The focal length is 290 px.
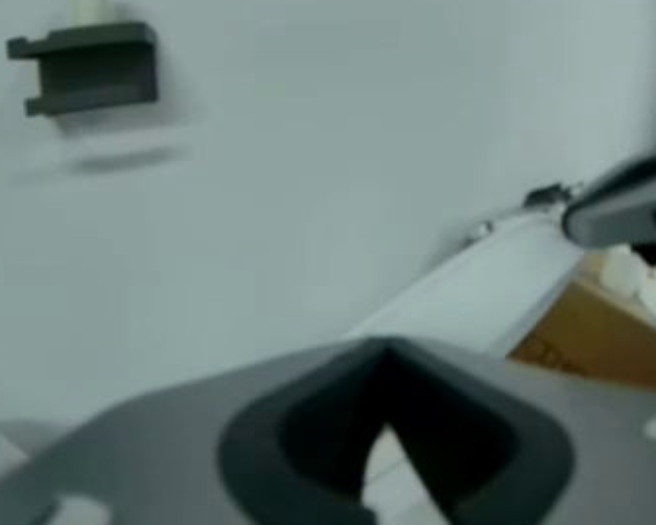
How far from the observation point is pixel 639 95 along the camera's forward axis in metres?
1.004

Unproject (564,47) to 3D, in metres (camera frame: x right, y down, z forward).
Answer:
(0.738, -0.653, 0.576)

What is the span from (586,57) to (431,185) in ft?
2.858

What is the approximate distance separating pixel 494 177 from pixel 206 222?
0.733 m

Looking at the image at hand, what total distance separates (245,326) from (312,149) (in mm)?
383

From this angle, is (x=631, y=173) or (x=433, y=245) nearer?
(x=631, y=173)

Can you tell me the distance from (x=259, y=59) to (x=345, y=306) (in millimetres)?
554

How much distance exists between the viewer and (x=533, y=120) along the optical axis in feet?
2.222

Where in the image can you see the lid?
(402, 514)

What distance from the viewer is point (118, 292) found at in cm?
48.3

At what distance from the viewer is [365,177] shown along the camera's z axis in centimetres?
55.6

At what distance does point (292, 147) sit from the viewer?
469mm

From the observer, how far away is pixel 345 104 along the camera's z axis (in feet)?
1.509

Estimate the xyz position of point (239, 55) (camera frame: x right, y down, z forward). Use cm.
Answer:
(-14.0, -28.9, 36.0)

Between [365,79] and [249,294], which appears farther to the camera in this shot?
[249,294]

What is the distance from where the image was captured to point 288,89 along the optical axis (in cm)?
41.2

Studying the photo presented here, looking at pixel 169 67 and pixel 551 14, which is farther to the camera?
pixel 551 14

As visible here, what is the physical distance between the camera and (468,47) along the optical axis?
474 millimetres
